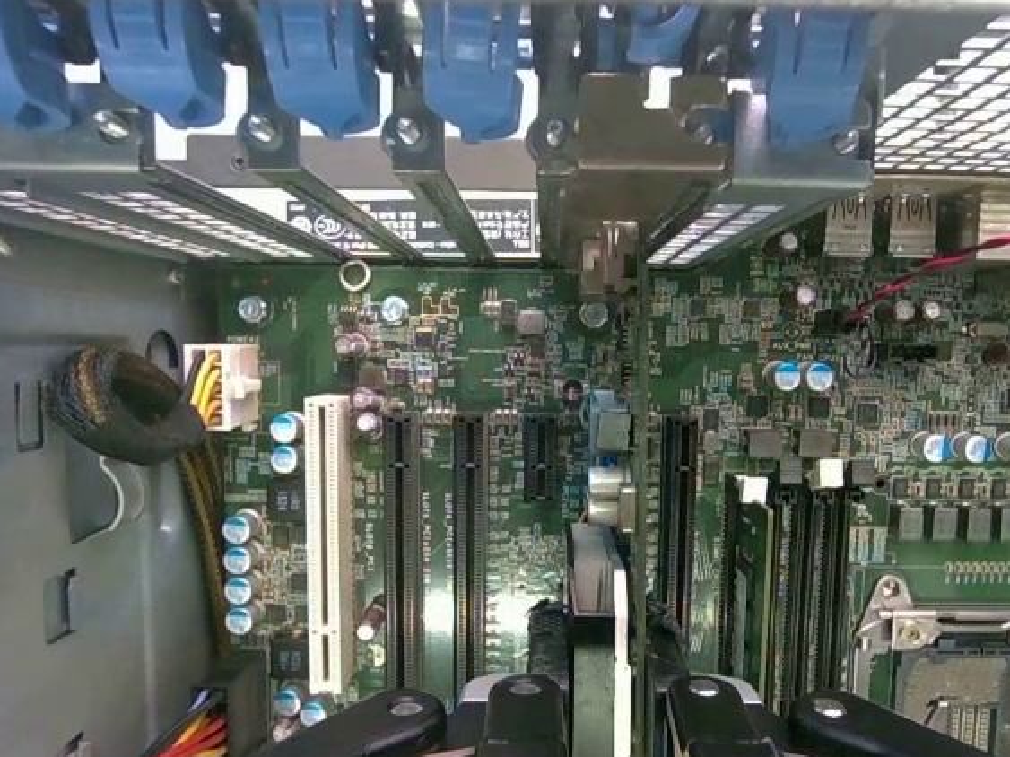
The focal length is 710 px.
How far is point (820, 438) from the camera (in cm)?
21.0
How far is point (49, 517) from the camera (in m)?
0.149
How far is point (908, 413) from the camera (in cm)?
21.2
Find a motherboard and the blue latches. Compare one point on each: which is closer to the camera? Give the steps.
Motherboard: at (472, 329), depth ≈ 20.7 cm
Blue latches: at (472, 42), depth ≈ 8.2 cm
Depths: 8.2 < 20.7
Closer to the camera: blue latches
